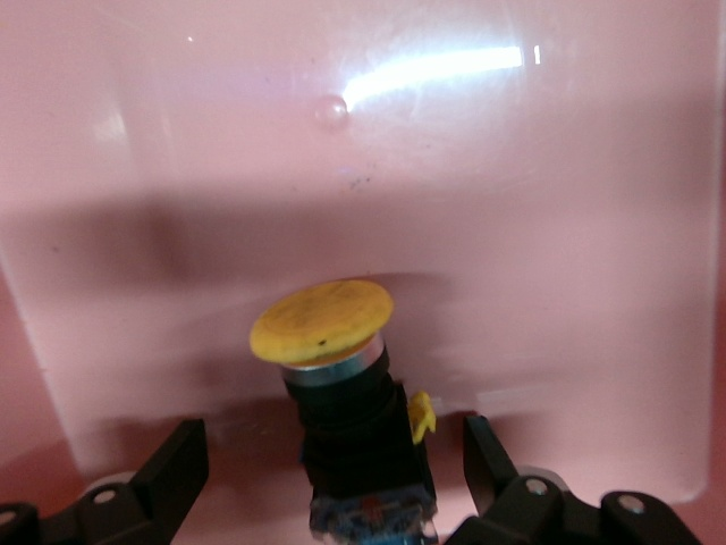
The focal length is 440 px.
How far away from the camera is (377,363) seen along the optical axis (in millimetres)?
122

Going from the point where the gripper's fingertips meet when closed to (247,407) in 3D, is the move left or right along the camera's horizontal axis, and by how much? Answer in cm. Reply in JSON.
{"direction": "left", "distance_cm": 2.8}

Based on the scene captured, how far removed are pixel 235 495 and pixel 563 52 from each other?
0.573 ft

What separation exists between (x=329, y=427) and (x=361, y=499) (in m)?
0.022

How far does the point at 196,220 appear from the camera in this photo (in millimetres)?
131

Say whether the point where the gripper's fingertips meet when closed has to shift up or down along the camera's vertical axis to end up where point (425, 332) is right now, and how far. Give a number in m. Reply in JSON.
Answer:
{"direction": "up", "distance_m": 0.041}

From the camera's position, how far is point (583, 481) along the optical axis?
152 mm

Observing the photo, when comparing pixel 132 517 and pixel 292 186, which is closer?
pixel 132 517

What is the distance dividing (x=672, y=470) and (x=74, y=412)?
20.4cm

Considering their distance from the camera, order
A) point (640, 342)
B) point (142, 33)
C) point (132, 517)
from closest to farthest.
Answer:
1. point (132, 517)
2. point (142, 33)
3. point (640, 342)

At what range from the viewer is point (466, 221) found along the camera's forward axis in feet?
0.430

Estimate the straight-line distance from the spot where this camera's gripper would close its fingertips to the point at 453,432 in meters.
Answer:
0.044

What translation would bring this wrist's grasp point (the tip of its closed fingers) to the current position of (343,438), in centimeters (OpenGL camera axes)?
(0.5, 1.4, 4.3)

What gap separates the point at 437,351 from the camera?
0.141 meters

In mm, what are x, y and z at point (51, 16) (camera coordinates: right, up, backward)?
(-85, 70, -118)

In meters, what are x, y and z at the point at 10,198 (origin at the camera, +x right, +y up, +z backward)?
(-0.106, 0.023, -0.129)

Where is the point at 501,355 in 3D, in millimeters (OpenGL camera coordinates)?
(44, -26, -141)

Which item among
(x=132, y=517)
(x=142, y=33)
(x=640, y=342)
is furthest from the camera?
(x=640, y=342)

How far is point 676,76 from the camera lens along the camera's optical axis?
4.76 inches

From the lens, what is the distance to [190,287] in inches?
5.35

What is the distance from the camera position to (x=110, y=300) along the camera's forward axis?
5.38 inches

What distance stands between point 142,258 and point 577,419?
0.492 feet

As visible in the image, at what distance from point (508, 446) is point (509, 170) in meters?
0.092

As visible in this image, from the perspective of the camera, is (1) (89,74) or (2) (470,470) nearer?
(1) (89,74)

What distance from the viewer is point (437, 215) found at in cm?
13.1

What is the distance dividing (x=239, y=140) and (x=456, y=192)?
6.5 cm
